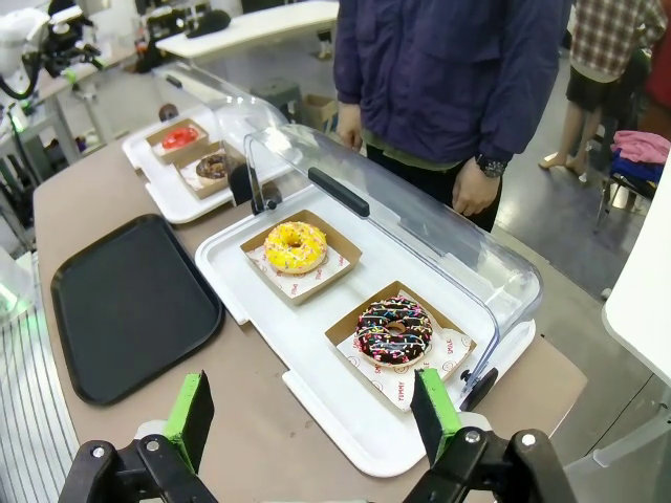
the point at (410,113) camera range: 607 mm
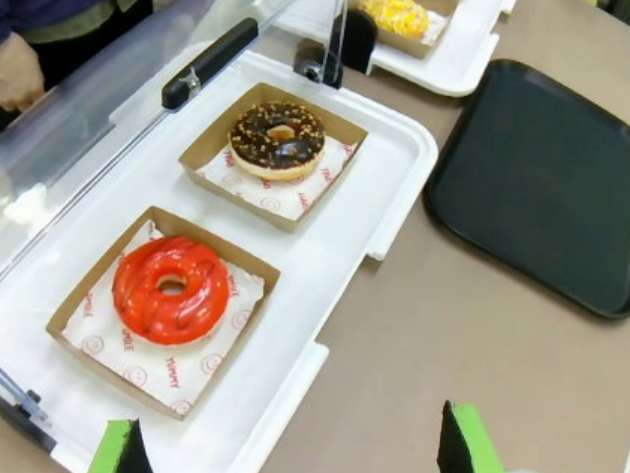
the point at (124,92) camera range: 322 mm
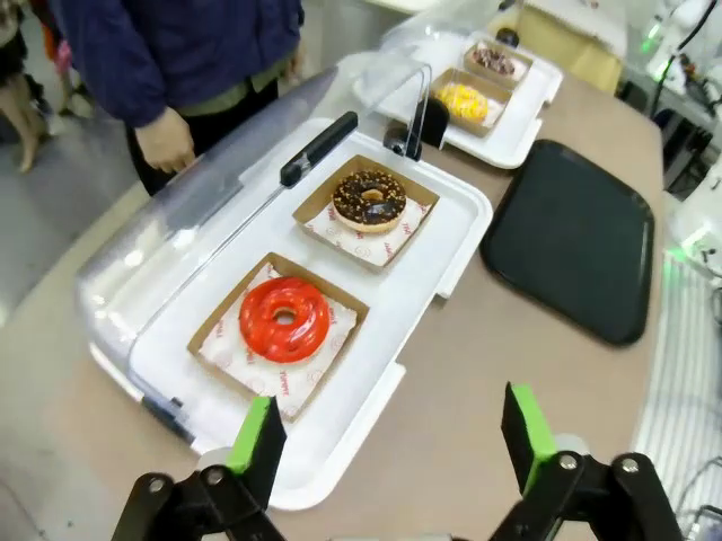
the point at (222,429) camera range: 368 mm
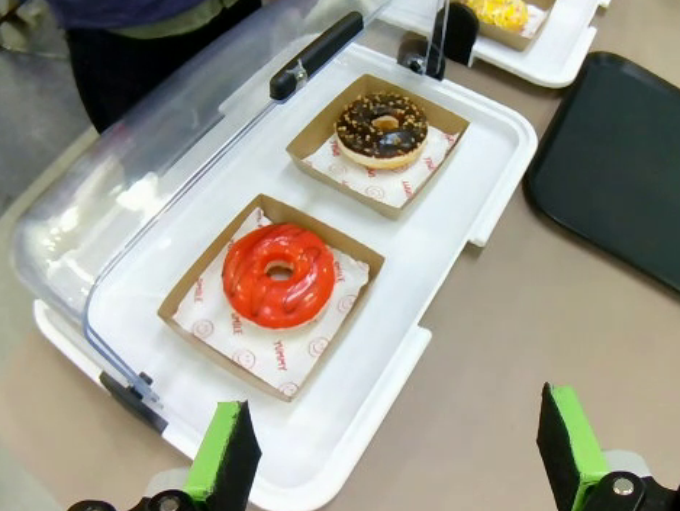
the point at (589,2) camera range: 717 mm
